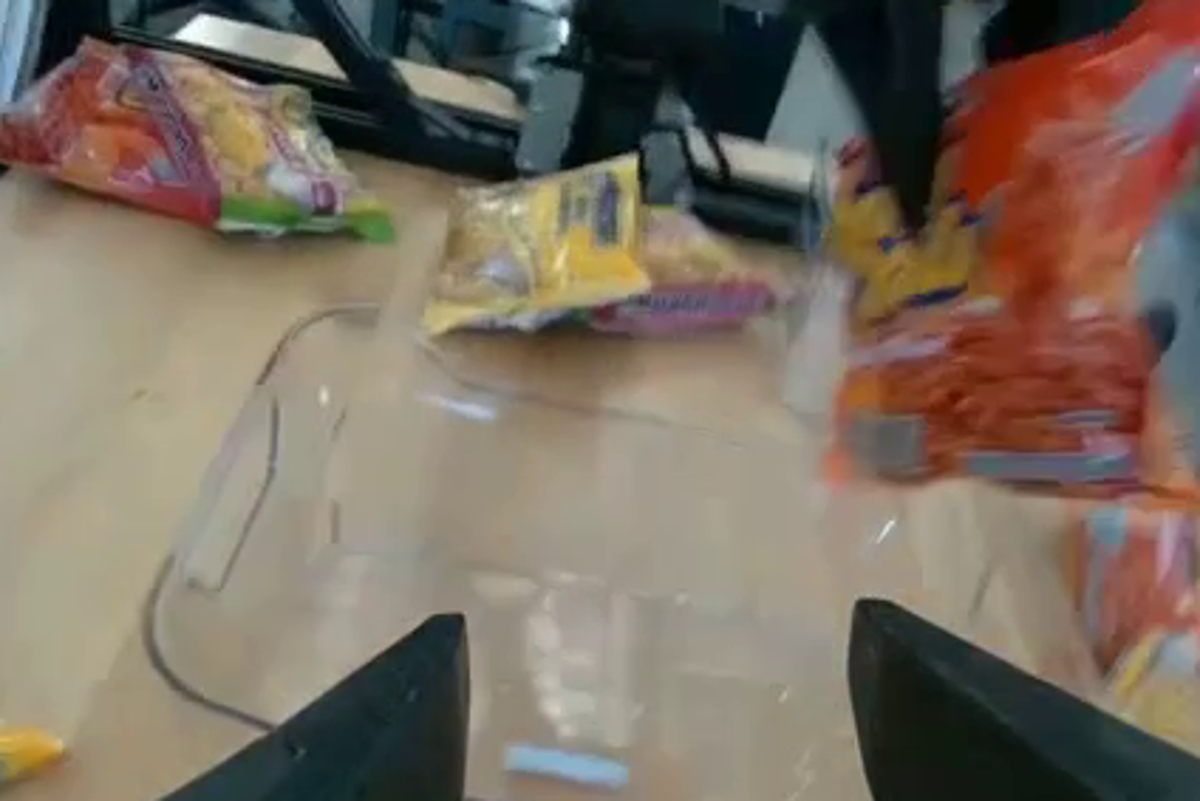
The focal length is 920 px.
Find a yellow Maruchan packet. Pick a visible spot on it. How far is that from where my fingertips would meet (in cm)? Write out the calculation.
Where the fingertips would meet: at (651, 663), depth ≈ 10.9 cm
Yellow Maruchan packet: at (539, 256), depth ≈ 47.6 cm
Ahead = object depth − fingertip depth = 47.6 − 10.9 = 36.7 cm
Right of the fingertips ≈ -2.2 cm
Down from the fingertips ≈ -14.8 cm
Total distance = √(ahead² + right² + down²) = √(36.7² + (-2.2)² + (-14.8)²) = 39.6 cm
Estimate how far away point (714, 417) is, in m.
0.495
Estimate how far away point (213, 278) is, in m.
0.486
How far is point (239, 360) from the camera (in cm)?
44.3
